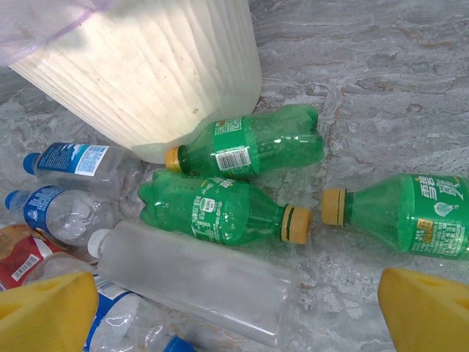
Q1. Which side of the white cap at (98, 235), left or right from the camera's view, can a gripper come in from sideways with no risk of bumping the green bottle at (415, 213)?
A1. left

Q2. Which side of the green bottle at (415, 213) needs a block so the white cap at (98, 235) can't slide sideways into it, right or left, from the camera's view?
A2. left

Q3. Turn the image a quarter turn anticlockwise: which of the white cap at (98, 235) or the frosted bottle at (243, 293) is then nearer the right-hand edge?
A3. the frosted bottle

Q4. A list sorted from nearest to farthest from the camera puts the green bottle at (415, 213) before the white cap at (98, 235). Is that order correct or wrong?
A4. correct

Q5. If two balls were rolled at equal speed straight from the camera, one to the green bottle at (415, 213) and one to the white cap at (98, 235), which object would be hit first, the white cap at (98, 235) or the green bottle at (415, 213)?
A5. the green bottle

